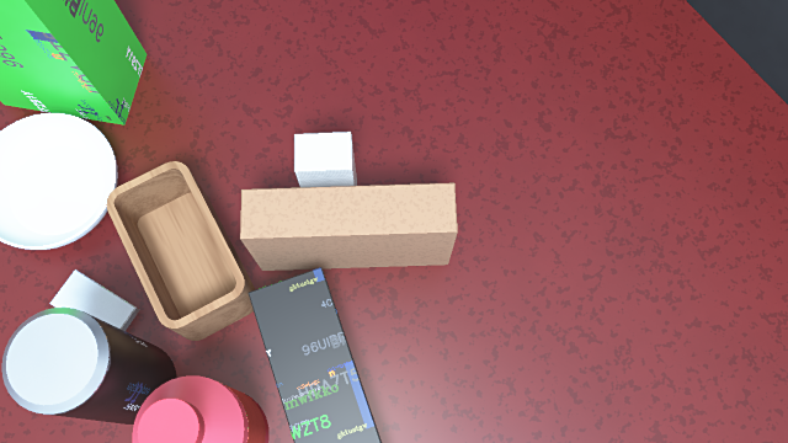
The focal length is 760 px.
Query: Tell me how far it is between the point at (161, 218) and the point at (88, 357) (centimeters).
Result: 17
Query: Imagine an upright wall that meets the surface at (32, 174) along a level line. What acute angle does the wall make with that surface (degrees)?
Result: 90
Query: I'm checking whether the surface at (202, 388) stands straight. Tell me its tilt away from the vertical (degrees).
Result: 34
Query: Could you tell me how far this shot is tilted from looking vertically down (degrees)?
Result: 17
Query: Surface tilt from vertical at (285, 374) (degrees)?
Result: 90
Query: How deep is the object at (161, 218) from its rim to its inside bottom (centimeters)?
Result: 5
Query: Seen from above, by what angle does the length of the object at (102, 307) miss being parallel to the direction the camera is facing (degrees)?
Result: 60
